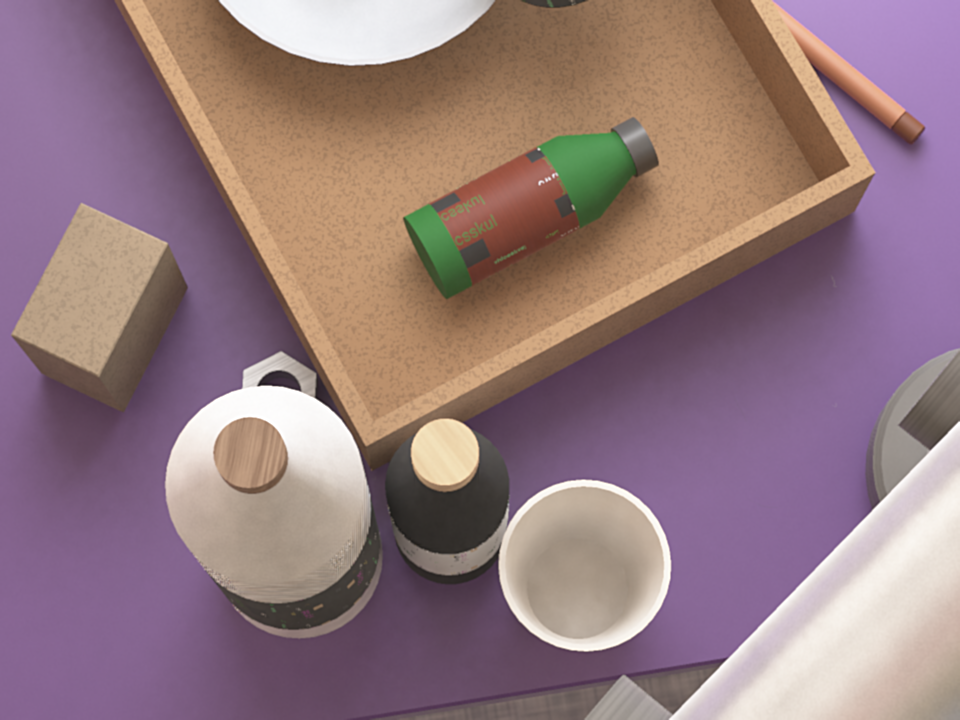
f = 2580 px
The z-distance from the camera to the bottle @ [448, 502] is 4 feet.
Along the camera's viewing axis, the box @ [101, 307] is 4 feet out.
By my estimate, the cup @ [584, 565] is 4 feet from the camera.
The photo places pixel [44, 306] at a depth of 4 feet.
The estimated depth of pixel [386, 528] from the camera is 5 feet.
